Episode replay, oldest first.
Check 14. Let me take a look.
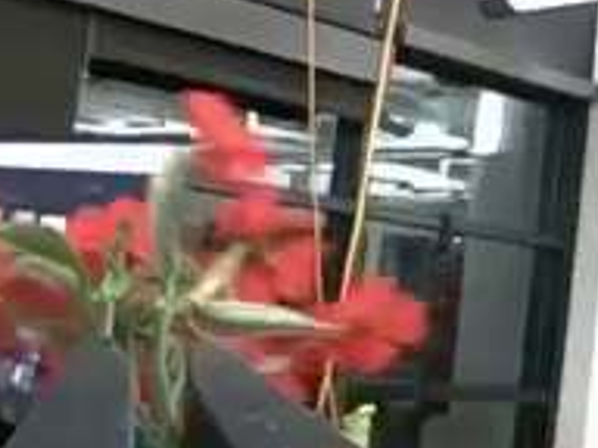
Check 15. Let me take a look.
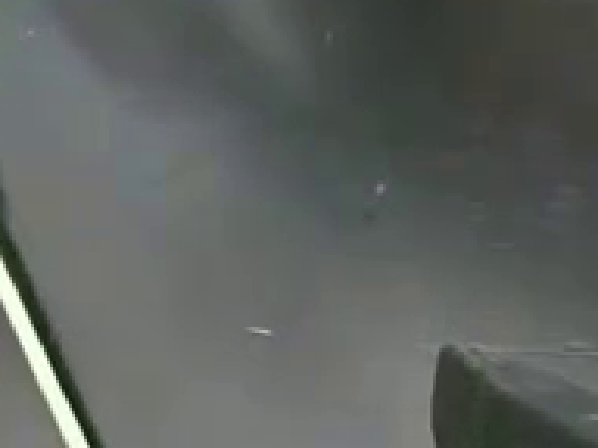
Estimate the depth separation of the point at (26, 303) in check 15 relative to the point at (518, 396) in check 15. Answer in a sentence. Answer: The range offset of the point at (26, 303) in check 15 beyond the point at (518, 396) in check 15 is 0.14 m.
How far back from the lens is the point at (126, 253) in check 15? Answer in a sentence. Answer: Relative to the camera, the point at (126, 253) in check 15 sits at a depth of 0.23 m.
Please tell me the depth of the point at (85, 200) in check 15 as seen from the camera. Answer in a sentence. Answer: The point at (85, 200) in check 15 is at a depth of 0.24 m.
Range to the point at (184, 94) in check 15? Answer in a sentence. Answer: Measured from the camera, the point at (184, 94) in check 15 is 0.24 m away.
